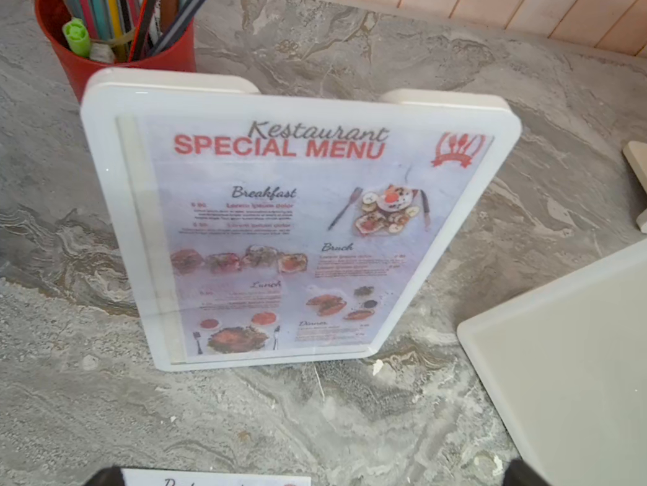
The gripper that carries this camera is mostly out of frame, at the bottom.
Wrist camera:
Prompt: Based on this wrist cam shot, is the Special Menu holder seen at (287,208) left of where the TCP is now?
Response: yes

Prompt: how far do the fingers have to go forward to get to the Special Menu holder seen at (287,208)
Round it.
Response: roughly 11 cm

